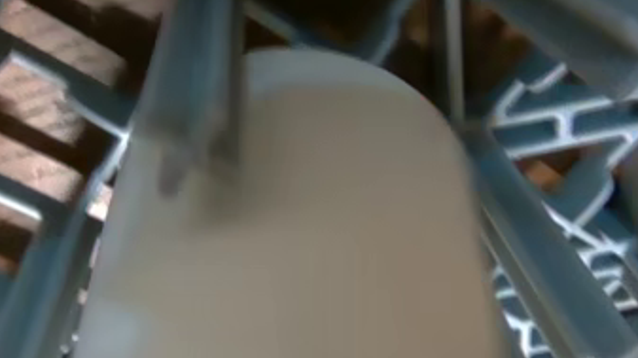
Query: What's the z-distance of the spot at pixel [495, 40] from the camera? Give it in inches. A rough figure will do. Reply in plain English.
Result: The spot at pixel [495, 40] has a depth from the camera of 6 inches.
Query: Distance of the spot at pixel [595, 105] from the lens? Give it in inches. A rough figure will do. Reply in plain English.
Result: From the lens, the spot at pixel [595, 105] is about 6 inches away.
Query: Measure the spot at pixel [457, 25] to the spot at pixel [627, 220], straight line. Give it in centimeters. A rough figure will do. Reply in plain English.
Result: The spot at pixel [457, 25] and the spot at pixel [627, 220] are 9 centimeters apart.
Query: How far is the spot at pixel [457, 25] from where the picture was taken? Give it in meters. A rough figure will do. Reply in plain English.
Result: Seen from the camera, the spot at pixel [457, 25] lies at a depth of 0.15 meters.
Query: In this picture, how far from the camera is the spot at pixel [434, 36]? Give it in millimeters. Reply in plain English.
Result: The spot at pixel [434, 36] appears at a camera distance of 158 millimeters.
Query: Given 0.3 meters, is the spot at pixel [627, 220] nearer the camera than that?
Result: yep
